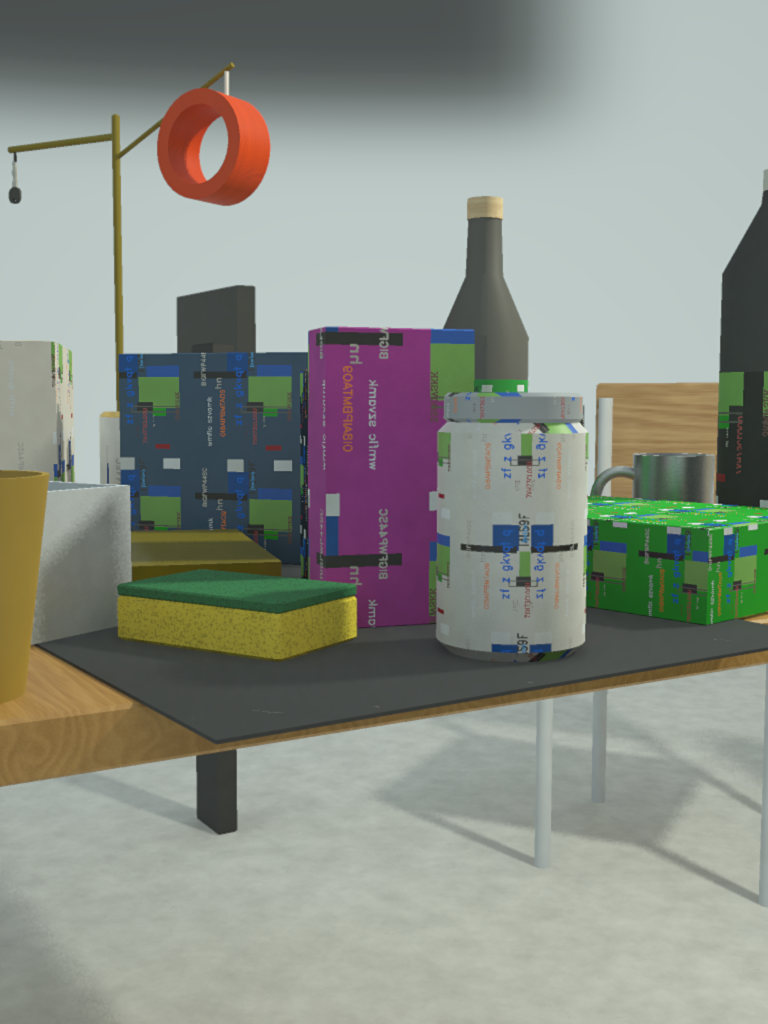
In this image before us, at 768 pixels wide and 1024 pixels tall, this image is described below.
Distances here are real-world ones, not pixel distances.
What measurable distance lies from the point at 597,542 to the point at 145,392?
41.8 cm

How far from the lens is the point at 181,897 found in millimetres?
1962

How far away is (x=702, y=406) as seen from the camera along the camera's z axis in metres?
2.292

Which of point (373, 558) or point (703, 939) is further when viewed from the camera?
point (703, 939)

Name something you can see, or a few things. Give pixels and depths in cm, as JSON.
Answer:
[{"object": "sponge", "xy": [238, 613], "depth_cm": 60.4}, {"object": "jar", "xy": [512, 525], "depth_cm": 58.5}]

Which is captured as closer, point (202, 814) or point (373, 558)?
point (373, 558)

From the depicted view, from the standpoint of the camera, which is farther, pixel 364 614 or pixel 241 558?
pixel 241 558

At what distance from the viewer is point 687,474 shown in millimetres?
989

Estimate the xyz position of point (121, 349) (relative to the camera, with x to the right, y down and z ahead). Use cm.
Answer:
(-28.5, -17.7, 130.0)

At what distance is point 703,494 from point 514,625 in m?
0.460

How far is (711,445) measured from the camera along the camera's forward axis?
7.516 feet

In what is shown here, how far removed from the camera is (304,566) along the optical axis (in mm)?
852

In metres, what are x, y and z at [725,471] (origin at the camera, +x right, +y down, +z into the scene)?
(0.267, -0.032, 0.933)

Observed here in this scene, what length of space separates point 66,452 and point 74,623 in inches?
17.55

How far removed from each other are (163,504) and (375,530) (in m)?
0.349

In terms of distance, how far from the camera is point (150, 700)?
0.518 m

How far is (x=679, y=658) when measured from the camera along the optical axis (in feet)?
1.992

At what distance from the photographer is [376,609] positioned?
0.687 meters
